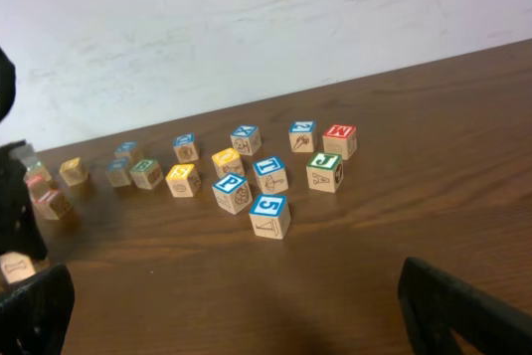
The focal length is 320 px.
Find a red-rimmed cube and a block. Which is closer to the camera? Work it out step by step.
Red-rimmed cube: pixel (339, 136), depth ≈ 37.6 cm
Block: pixel (268, 211), depth ≈ 30.3 cm
Comparison: 30.3 < 37.6
Closer: block
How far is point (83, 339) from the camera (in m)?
0.277
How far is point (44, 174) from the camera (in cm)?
54.1
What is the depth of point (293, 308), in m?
0.251
